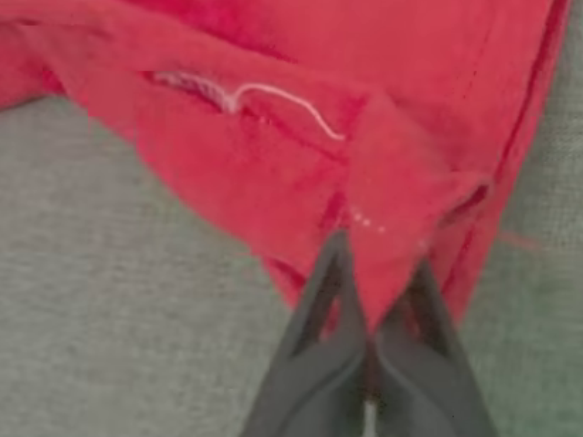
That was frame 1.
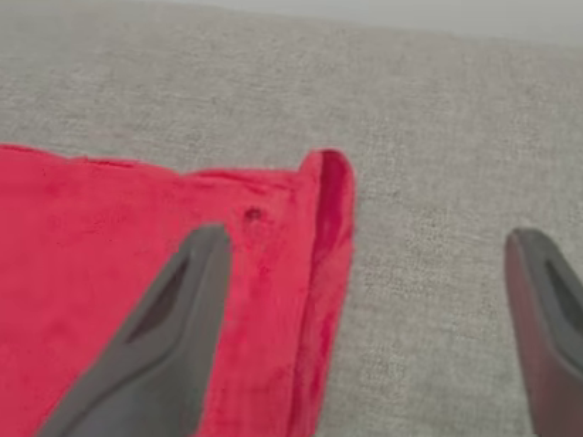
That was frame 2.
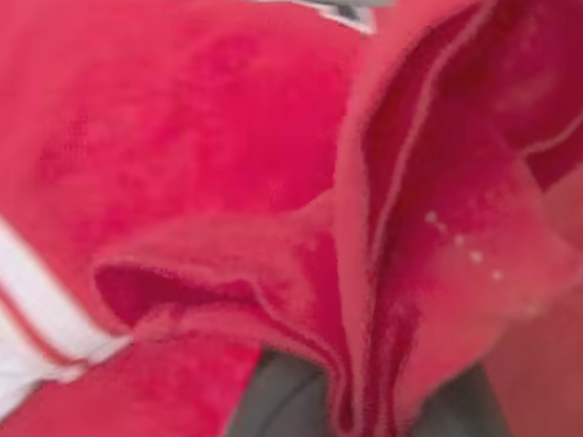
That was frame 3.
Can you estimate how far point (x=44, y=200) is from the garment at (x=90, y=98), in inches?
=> 1.0
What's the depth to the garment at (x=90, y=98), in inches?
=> 6.8
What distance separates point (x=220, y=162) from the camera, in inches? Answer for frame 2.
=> 10.3
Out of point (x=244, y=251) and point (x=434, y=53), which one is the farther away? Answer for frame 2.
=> point (x=434, y=53)
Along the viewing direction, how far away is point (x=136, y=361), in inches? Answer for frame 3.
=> 6.9
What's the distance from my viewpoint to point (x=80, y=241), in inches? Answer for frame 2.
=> 9.1
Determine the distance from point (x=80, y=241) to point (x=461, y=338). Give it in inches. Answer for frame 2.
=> 4.8
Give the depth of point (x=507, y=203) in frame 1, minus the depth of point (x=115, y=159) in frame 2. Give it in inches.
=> -4.6
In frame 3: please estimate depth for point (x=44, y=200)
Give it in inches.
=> 6.8
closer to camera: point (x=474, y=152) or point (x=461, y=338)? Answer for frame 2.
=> point (x=461, y=338)
